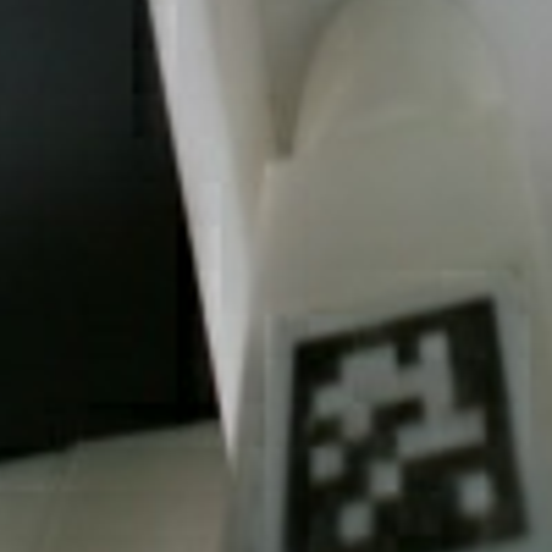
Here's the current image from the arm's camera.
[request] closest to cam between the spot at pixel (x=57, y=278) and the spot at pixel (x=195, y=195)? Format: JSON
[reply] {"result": "spot at pixel (x=195, y=195)"}
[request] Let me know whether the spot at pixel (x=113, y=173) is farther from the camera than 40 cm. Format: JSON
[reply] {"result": false}
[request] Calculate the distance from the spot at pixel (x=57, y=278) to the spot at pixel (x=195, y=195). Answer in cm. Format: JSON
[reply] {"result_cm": 4.8}
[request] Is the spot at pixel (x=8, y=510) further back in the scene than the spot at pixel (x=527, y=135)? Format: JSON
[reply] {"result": true}
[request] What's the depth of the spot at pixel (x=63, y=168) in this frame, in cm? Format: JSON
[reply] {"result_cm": 14.6}
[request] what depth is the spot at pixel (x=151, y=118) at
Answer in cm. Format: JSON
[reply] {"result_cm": 14.1}
